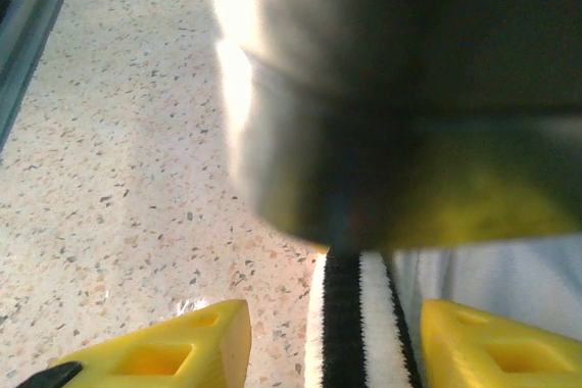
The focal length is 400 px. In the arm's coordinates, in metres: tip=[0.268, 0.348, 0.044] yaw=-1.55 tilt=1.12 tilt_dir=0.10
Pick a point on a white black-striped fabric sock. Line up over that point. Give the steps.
White black-striped fabric sock: at (361, 368)
Spot straight below the gripper: (337, 322)
Offset right in the picture ≈ 0.005 m
Offset up in the picture ≈ -0.010 m
Picture right, in the arm's axes = (cos(yaw), sin(yaw)) = (cos(-1.55), sin(-1.55)) = (0.021, -1.000)
Picture up, in the arm's axes = (-sin(yaw), cos(yaw)) = (1.000, 0.021)
Move = offset right · picture right + offset up · picture up = 0.005 · (0.021, -1.000) + (-0.010) · (1.000, 0.021) = (-0.010, -0.005) m
Target = tip + move = (0.268, 0.348) + (-0.010, -0.005) = (0.258, 0.343) m
Distance to move = √((-0.010)² + (-0.005)²) = 0.011 m
Lined up before the move (within 0.02 m)? 0.011 < 0.02, so yes
